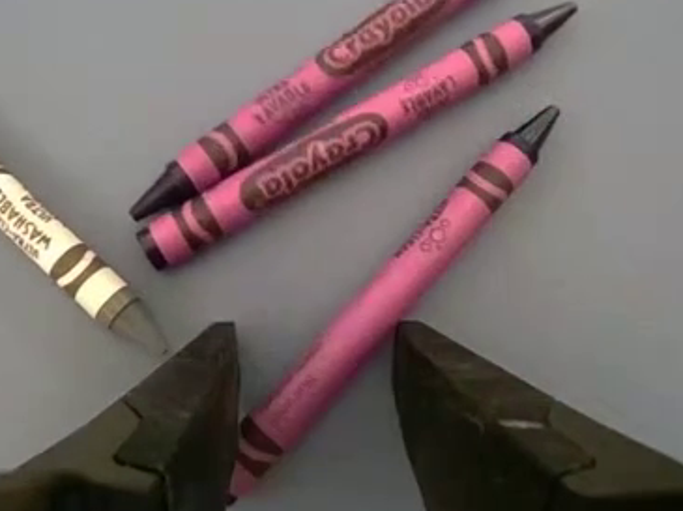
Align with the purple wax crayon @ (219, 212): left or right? left
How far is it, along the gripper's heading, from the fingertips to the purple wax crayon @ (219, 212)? about 0.5 cm
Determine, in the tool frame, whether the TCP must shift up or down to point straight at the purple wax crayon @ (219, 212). up
